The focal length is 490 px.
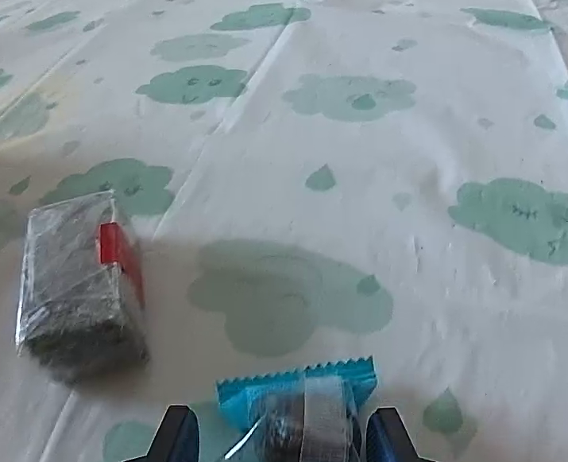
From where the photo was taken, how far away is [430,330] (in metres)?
0.144

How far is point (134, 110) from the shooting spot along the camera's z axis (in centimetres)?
25.7

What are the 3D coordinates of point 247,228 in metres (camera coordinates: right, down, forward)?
(-0.014, -0.001, 0.182)

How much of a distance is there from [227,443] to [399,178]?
0.400 ft

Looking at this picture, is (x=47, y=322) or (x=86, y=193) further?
(x=86, y=193)

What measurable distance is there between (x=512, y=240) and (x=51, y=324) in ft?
0.514

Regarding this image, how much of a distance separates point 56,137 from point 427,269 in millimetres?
207

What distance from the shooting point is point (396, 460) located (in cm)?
8.7

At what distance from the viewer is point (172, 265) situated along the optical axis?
17.3 centimetres

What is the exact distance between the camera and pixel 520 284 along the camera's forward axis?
0.152 meters

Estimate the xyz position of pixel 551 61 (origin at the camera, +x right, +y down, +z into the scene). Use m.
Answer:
(0.167, -0.111, 0.263)

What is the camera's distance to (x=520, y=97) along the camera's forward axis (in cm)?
23.3

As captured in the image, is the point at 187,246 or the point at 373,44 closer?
the point at 187,246

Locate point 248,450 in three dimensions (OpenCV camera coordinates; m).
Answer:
(-0.008, 0.048, 0.100)

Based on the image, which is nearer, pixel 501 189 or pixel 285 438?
pixel 285 438

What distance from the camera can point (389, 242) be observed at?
17.0 cm

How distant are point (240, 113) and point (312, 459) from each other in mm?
181

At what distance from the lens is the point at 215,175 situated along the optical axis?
0.206 m

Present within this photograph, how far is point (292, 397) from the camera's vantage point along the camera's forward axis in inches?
4.13

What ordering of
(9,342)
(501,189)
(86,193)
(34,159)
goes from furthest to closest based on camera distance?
(34,159) → (86,193) → (501,189) → (9,342)

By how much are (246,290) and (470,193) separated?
0.095 meters

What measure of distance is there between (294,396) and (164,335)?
6.3 centimetres

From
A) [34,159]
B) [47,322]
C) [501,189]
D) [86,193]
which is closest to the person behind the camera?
[47,322]
